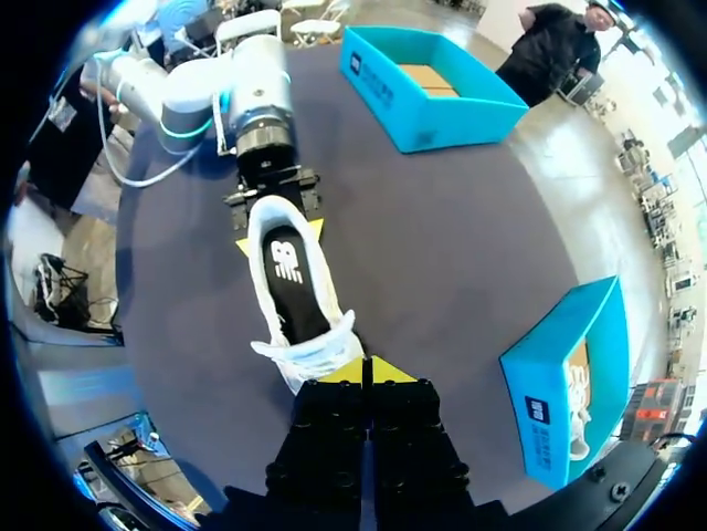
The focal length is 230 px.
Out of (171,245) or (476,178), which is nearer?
(171,245)

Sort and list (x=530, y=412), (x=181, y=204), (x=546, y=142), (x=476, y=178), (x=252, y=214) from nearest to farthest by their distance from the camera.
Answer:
(x=252, y=214) < (x=530, y=412) < (x=181, y=204) < (x=476, y=178) < (x=546, y=142)

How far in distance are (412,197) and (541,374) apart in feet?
1.153

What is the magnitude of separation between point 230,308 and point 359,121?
41.9 centimetres

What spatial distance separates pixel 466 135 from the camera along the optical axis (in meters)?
0.390

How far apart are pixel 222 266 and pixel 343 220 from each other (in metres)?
0.202

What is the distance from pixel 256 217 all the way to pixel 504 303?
15.82 inches

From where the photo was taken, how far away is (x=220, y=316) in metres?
0.289

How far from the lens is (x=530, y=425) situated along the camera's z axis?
27.4 centimetres

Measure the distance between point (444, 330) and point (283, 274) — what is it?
0.245 m

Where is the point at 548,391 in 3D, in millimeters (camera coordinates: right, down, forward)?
(261, 173, 229)

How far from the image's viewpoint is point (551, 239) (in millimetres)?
419

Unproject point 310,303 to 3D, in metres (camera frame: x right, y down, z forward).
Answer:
(-0.072, 0.039, 0.279)

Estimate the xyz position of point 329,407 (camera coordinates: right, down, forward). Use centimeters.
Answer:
(-1.4, 4.9, 7.4)

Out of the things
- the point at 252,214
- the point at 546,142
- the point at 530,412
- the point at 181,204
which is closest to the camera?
the point at 252,214

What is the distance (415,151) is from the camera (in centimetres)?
40.1

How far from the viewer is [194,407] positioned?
24.6 cm

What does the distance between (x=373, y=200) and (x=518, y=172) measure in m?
0.390

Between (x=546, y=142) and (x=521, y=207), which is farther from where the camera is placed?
(x=546, y=142)

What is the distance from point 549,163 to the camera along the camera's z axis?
49.2 cm

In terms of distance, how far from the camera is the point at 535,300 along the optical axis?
0.374m

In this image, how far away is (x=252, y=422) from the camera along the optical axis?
10.28 inches

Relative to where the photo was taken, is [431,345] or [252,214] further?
[431,345]
